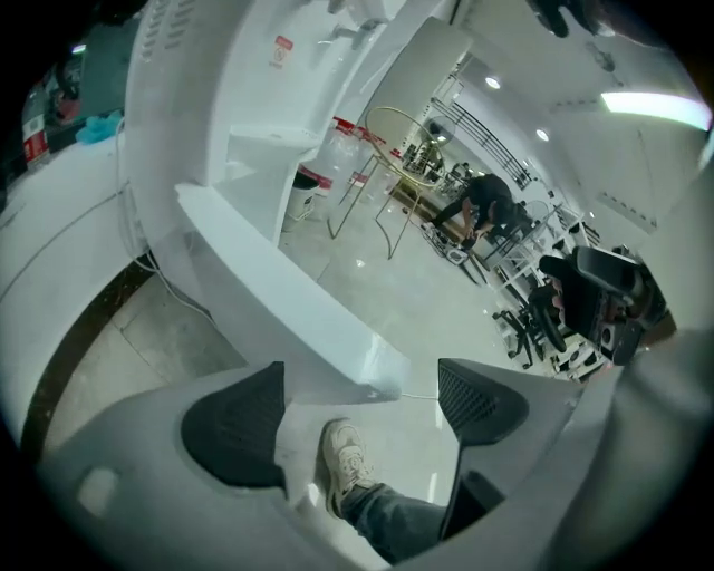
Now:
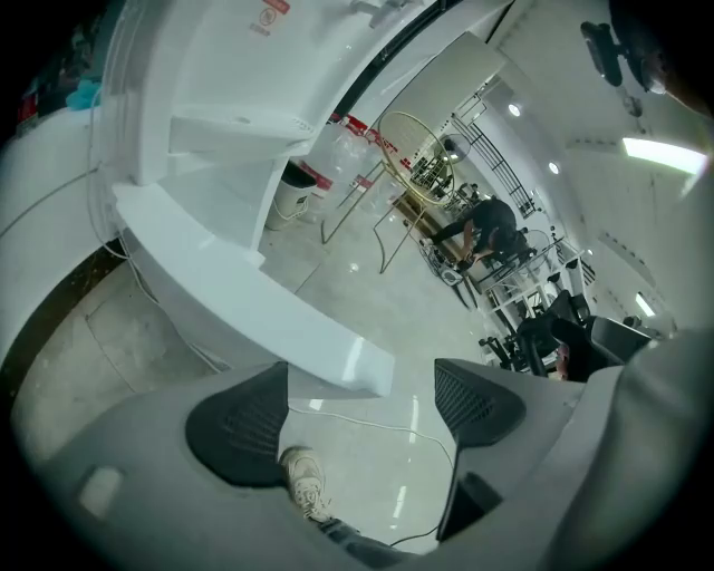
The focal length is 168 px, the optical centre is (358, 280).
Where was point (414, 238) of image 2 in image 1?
[415, 223]
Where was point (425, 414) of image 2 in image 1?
hidden
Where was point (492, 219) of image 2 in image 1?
[488, 194]
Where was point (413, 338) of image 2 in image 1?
[428, 315]
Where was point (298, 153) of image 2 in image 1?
[307, 158]
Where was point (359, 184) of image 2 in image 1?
[356, 180]
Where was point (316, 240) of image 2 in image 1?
[325, 236]
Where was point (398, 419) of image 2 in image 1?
[425, 389]
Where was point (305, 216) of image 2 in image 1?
[312, 216]
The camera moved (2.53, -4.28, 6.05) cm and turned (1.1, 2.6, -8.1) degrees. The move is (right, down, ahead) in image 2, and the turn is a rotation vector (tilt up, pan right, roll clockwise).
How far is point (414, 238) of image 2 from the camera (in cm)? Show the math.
Same point in image 1: (415, 223)
Lens distortion: small
Without the rotation = (415, 223) rotated by (-1.1, -2.6, 8.1) degrees = (413, 235)
Parallax in y = 235 − 238 = -3 px, too small to triangulate
Depth ≈ 177.2 cm
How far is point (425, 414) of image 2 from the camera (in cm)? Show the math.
Same point in image 1: hidden, so can't triangulate
Depth ≈ 57.6 cm
